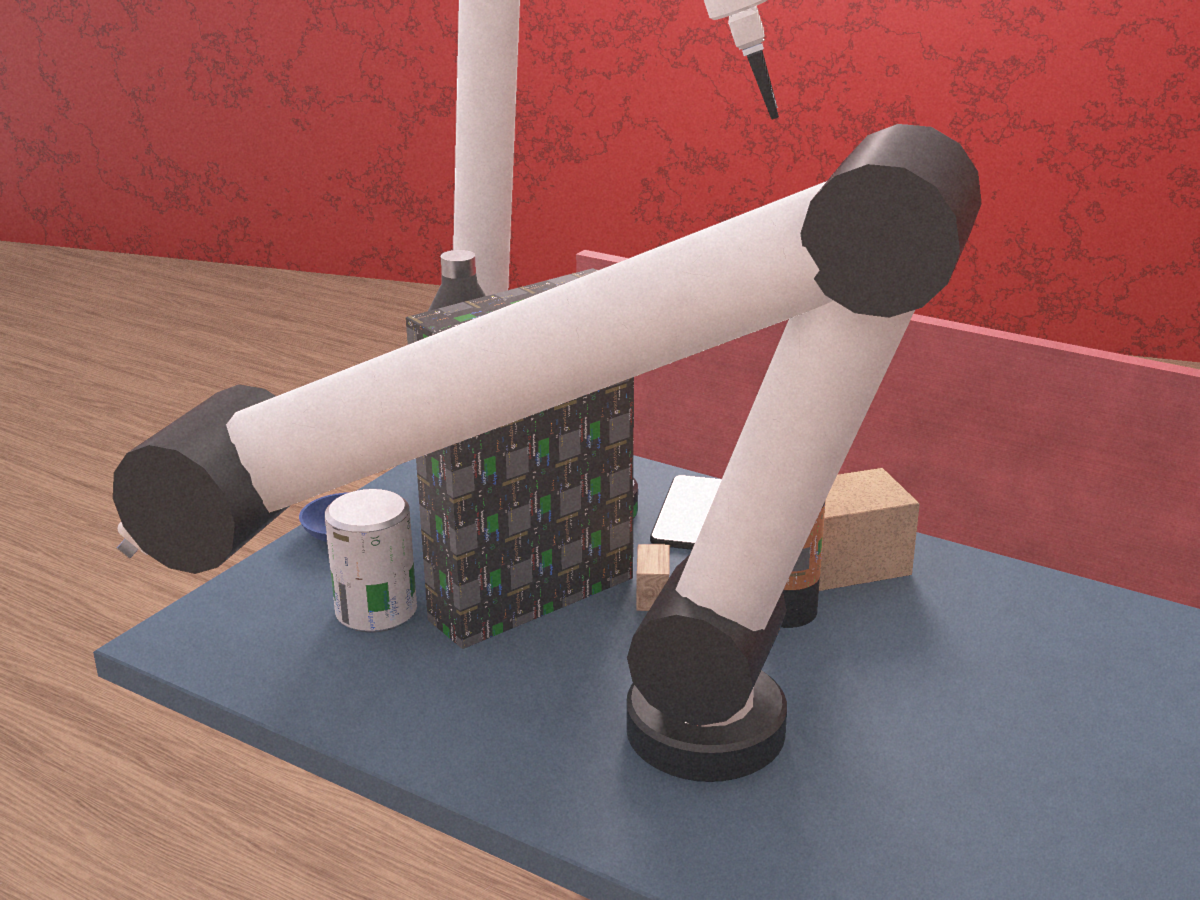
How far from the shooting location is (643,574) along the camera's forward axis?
127.5 centimetres

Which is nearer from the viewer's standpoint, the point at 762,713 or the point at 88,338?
the point at 762,713

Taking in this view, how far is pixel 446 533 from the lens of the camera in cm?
120.0

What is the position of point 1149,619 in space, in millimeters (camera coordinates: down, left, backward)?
(153, -495, -1274)

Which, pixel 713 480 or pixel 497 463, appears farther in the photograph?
pixel 713 480

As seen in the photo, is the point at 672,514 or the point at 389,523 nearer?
the point at 389,523

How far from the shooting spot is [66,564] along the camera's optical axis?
10.297 feet

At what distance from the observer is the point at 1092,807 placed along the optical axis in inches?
41.36

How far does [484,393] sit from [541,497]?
0.32 meters

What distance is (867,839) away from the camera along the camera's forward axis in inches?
40.23

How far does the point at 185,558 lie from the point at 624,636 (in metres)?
0.43

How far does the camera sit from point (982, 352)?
1.55 meters

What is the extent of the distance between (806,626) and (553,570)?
23.2cm

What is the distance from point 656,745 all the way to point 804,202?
434 mm

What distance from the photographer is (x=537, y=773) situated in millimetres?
1090

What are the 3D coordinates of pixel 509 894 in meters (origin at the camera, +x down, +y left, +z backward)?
(0.700, 0.143, -2.229)

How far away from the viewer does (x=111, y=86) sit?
4784 millimetres
